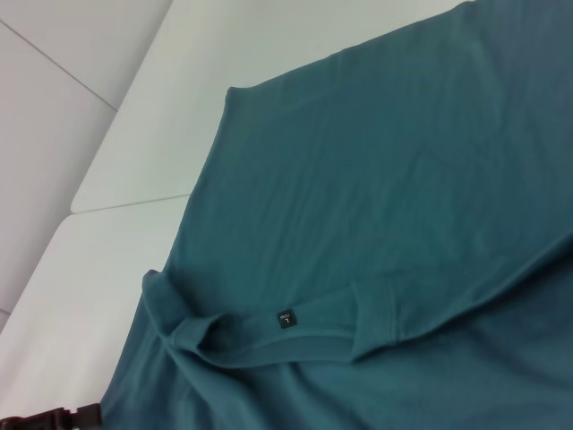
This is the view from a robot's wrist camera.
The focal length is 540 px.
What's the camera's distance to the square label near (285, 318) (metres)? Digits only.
0.45
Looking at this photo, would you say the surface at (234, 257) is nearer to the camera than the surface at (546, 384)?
no
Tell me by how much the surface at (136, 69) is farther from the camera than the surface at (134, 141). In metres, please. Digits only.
0.16
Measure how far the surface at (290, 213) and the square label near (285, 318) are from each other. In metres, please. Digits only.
0.11
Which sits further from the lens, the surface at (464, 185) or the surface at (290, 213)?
surface at (290, 213)
